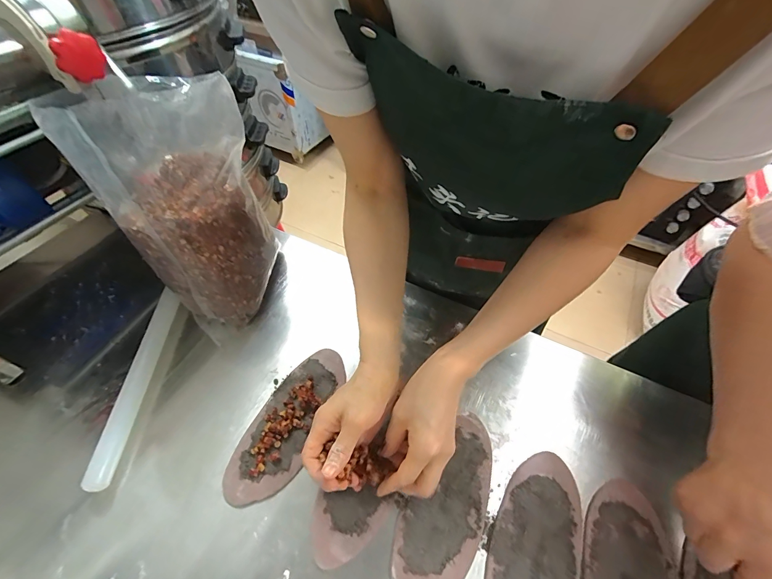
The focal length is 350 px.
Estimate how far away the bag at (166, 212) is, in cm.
46.1
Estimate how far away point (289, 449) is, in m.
0.422
